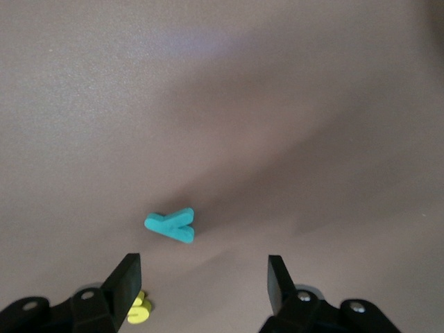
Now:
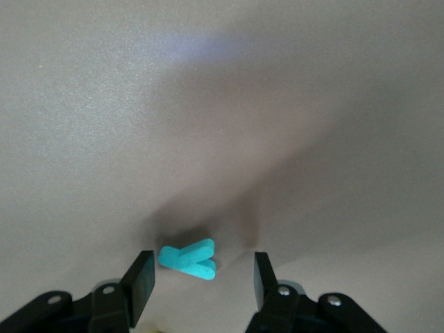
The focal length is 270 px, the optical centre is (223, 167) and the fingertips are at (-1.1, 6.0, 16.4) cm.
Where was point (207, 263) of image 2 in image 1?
[187, 228]
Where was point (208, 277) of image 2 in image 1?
[187, 240]
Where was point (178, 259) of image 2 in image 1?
[162, 224]
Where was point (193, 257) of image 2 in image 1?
[175, 222]
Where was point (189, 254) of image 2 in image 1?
[171, 220]
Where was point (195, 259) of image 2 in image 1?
[176, 225]
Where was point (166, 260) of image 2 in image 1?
[150, 224]
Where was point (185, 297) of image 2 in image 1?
[166, 259]
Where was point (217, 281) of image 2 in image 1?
[195, 244]
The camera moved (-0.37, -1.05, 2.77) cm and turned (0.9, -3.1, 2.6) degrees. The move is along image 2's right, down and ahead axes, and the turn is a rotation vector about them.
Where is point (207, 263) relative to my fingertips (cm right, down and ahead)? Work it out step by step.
Same point in image 1: (187, 228)
Lens distortion: small
Corrected for the turn = (187, 228) rotated by (-0.9, 3.1, -2.6) degrees = (205, 233)
Shift in y = 233 - 263 = -30 px
Pixels from centre = 233 - 167 = 66 px
Depth = (focal length × move down - pixels from centre × move ahead) / shift = (270 × (-1.05) - 66 × 2.77) / (-30) = (-283.5 - 182.82) / (-30) = -466.32 / (-30) = 15.5 cm
Right of the camera = (x - centre x) × depth / focal length = (207 - 223) × 15.5 / 270 = -0.9 cm
Down from the camera = (y - centre y) × depth / focal length = (263 - 167) × 15.5 / 270 = 5.5 cm
From the fingertips = (right, down, depth) - fingertips = (-0.9, 5.5, 15.5) - (-1.1, 6.0, 16.4) = (0.2, -0.5, -0.9) cm
If I closed now, would that point be between the fingertips? yes
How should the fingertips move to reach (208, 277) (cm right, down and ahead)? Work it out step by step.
Same point in image 1: (187, 240)
Lens distortion: small
Corrected for the turn = (187, 240) rotated by (-0.9, 3.1, -2.6) degrees = (205, 245)
Shift in y = 245 - 277 = -32 px
Pixels from centre = 245 - 167 = 78 px
Depth = (focal length × move down - pixels from centre × move ahead) / shift = (270 × (-1.05) - 78 × 2.77) / (-32) = (-283.5 - 216.06) / (-32) = -499.56 / (-32) = 15.6 cm
Right of the camera = (x - centre x) × depth / focal length = (208 - 223) × 15.6 / 270 = -0.9 cm
Down from the camera = (y - centre y) × depth / focal length = (277 - 167) × 15.6 / 270 = 6.4 cm
From the fingertips = (right, down, depth) - fingertips = (-0.9, 6.4, 15.6) - (-1.1, 6.0, 16.4) = (0.2, 0.4, -0.8) cm
If I closed now, would that point be between the fingertips? yes
